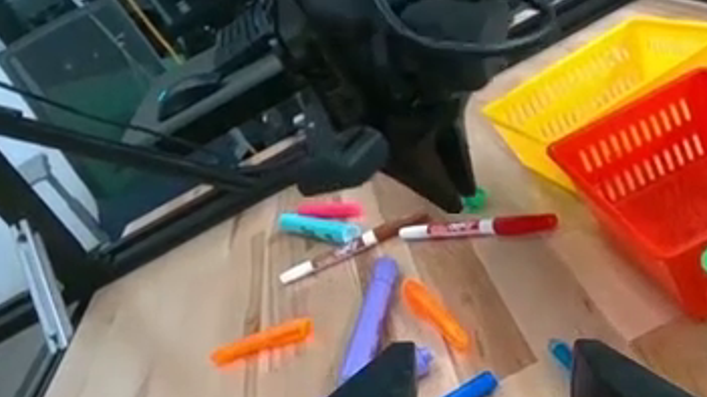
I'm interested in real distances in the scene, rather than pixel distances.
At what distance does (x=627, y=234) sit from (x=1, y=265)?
9.631 ft

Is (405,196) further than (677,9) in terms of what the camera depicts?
No

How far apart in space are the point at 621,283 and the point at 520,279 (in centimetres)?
6.9

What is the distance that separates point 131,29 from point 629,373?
10.030ft

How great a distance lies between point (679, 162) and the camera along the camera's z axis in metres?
0.400

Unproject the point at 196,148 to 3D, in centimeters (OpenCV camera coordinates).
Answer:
(-24.6, -7.8, 109.3)

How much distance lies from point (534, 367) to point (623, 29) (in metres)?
0.314

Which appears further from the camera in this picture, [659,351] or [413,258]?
[413,258]

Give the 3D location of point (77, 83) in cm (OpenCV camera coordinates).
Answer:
(-112.6, -46.8, 290.4)

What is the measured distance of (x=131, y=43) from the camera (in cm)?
291.5

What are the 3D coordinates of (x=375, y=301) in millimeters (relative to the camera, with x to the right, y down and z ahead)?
(16, 70, 439)

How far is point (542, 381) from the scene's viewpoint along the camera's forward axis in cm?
31.7

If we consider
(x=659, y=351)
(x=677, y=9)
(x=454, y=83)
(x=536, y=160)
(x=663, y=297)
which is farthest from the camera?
(x=677, y=9)

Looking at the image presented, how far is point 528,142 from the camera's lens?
0.460m

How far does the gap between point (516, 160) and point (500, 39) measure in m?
0.186

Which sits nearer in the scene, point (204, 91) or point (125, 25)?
point (204, 91)

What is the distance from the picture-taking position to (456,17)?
361 mm

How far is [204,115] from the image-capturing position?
3.579 ft

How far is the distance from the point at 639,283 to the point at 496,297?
0.295 feet

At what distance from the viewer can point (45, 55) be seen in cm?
284.9

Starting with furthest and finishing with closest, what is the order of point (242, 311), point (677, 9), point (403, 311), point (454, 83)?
point (677, 9), point (242, 311), point (403, 311), point (454, 83)

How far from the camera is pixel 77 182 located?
2.532 metres

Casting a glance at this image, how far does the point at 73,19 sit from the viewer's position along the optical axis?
2.840m
